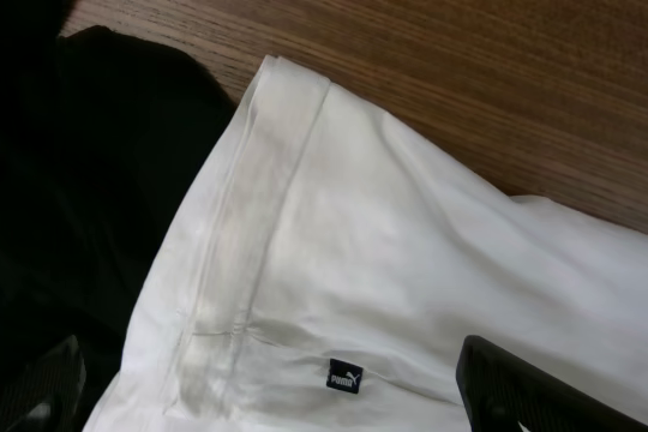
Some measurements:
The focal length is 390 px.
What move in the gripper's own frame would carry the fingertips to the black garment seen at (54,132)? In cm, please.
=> 9.2cm to the left / 3.2cm up / 9.2cm forward.
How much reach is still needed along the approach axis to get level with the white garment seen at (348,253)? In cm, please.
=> 9.2cm.
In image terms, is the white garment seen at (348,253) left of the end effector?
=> No.
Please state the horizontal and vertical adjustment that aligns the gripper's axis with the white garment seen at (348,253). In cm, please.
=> 3.7cm to the right / 2.7cm down.
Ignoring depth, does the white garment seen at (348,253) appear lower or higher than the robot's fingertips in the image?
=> Higher.
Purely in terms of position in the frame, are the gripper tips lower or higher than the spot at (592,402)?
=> Higher.
